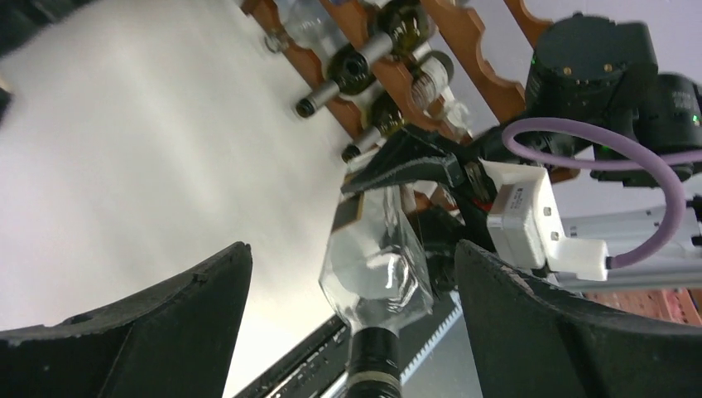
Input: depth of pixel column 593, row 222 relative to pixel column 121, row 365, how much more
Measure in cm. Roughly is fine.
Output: 43
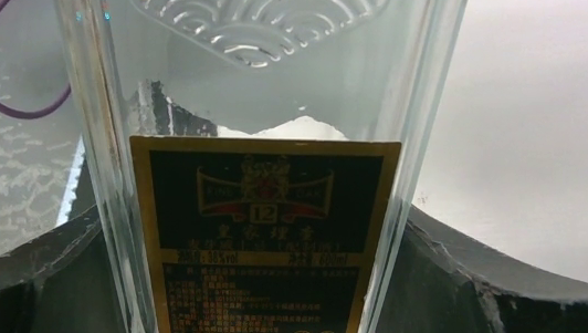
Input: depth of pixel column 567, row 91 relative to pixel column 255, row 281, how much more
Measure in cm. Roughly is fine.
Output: 23
